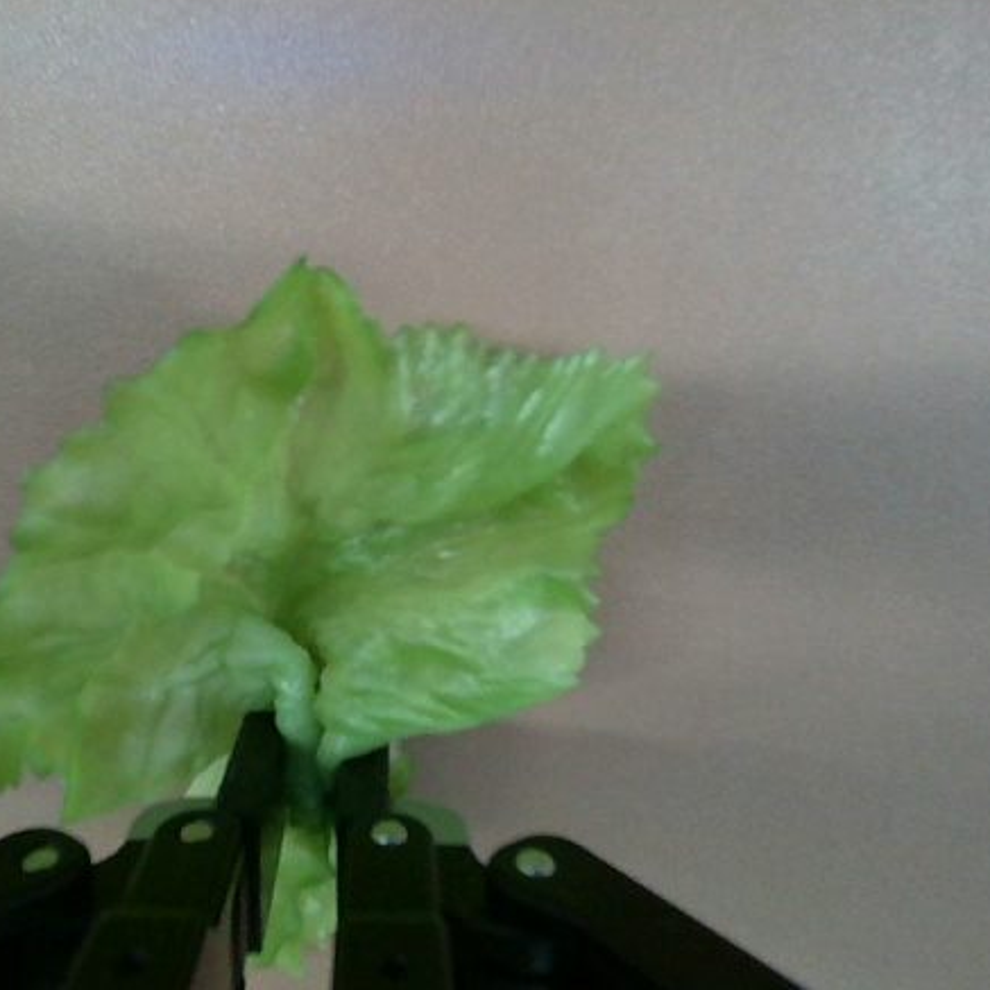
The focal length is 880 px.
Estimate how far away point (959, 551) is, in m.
0.146
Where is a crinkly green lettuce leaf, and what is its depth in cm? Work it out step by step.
Pixel: (329, 519)
Edges: (59, 453), (544, 699)
Span in pixels = √((544 − 59)² + (699 − 453)²) = 544 px
True span ≈ 9.0 cm
Distance = focal length × true span ÷ span in pixels = 880 × 9.0 ÷ 544 = 14.6 cm
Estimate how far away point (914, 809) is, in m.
0.159
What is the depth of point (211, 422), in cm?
14.4
